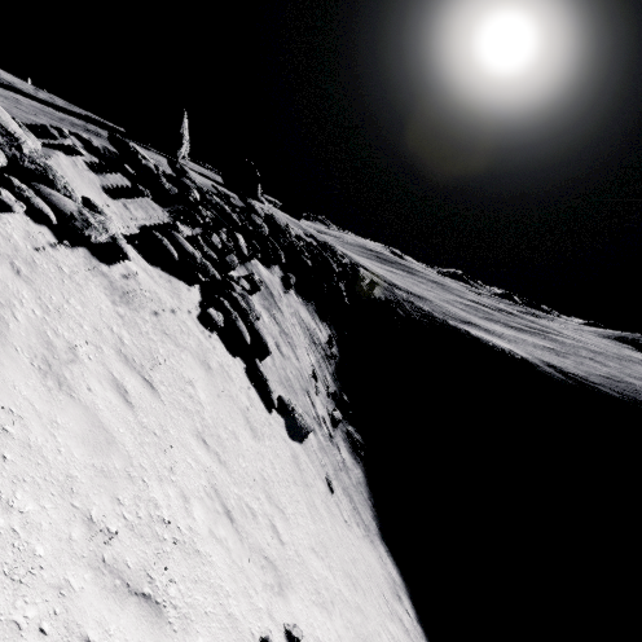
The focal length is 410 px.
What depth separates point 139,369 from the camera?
8.27 metres

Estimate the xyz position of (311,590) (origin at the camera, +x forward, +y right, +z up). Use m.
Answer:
(9.80, -0.25, -6.66)

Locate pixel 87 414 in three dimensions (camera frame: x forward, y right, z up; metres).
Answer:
(6.02, -3.38, -1.37)

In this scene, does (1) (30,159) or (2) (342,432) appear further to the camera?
(2) (342,432)

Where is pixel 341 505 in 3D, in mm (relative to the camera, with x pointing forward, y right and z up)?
(16129, 797, -7413)

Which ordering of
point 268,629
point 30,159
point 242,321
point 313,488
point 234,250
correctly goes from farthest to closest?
1. point 234,250
2. point 242,321
3. point 313,488
4. point 30,159
5. point 268,629

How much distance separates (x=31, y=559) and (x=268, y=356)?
1336cm

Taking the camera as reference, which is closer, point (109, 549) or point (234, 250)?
point (109, 549)

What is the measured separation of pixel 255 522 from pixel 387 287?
3754 centimetres

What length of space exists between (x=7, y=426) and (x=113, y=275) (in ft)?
18.7

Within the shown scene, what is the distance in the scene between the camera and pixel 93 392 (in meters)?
6.48

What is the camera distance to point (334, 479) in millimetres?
16923

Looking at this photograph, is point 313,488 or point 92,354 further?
point 313,488

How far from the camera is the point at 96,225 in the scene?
952 centimetres

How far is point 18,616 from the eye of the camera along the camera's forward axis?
348cm

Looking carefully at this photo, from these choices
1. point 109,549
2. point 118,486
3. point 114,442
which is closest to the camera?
point 109,549

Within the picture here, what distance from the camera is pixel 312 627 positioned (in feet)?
28.8

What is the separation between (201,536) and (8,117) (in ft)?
31.3

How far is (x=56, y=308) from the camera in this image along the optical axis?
6.94 metres

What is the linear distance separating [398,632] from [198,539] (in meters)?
11.9

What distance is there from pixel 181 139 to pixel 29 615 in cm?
6234

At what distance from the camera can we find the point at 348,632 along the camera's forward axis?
416 inches

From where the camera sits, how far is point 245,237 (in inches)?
959
